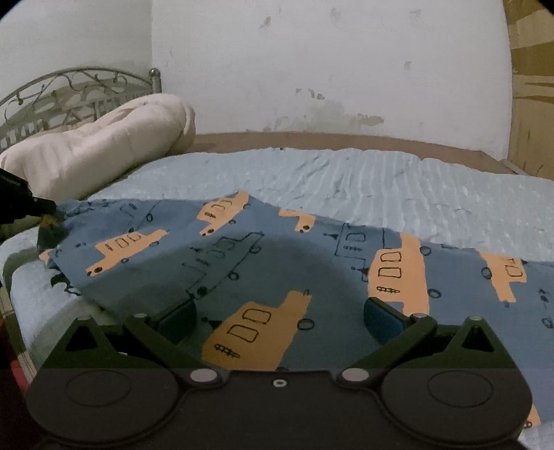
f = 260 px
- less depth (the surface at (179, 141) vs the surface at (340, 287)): The surface at (340, 287)
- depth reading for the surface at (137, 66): 54 in
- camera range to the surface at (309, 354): 5 in
